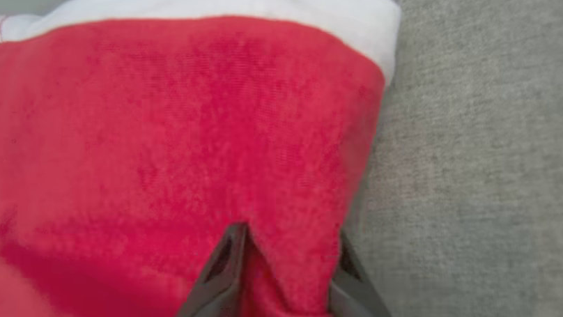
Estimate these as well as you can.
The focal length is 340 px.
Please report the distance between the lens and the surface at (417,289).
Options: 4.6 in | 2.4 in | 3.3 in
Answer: 3.3 in
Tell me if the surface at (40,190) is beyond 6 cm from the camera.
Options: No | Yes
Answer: Yes
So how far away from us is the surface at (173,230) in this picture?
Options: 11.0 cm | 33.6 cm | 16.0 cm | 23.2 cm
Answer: 11.0 cm
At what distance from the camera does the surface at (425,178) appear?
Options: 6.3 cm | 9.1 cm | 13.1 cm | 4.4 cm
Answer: 9.1 cm
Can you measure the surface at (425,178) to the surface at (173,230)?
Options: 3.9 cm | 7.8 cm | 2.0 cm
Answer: 7.8 cm
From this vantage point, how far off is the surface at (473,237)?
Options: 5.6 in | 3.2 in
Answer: 3.2 in
